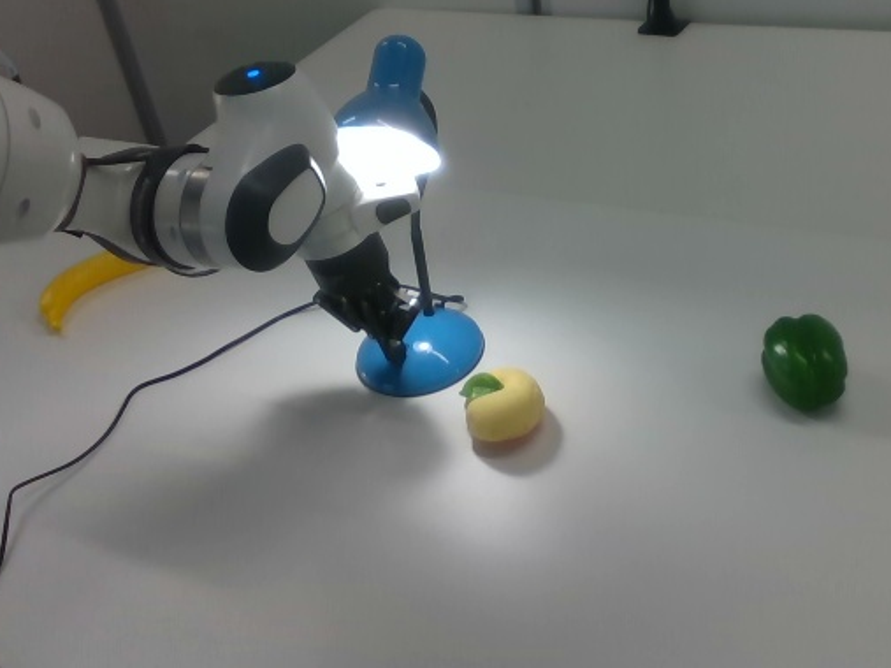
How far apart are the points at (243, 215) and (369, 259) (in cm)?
18.6
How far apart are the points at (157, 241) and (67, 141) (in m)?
0.208
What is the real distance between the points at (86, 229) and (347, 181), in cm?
21.8
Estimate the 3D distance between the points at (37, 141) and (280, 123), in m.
0.247
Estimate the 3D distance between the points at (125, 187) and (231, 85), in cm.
11.9
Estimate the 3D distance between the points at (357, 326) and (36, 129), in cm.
48.6
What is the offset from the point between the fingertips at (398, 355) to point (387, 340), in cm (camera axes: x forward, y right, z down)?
-3.9, -0.6, -2.0
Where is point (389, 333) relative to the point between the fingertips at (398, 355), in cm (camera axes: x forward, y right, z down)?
-4.4, -0.3, -2.8
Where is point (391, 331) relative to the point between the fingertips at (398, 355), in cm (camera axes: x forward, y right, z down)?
-4.4, -0.1, -2.9
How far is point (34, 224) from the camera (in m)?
0.658
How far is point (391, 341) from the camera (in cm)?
109.2
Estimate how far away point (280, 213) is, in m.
0.851
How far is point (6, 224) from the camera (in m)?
0.642
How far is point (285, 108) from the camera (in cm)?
87.2
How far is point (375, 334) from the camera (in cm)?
108.5
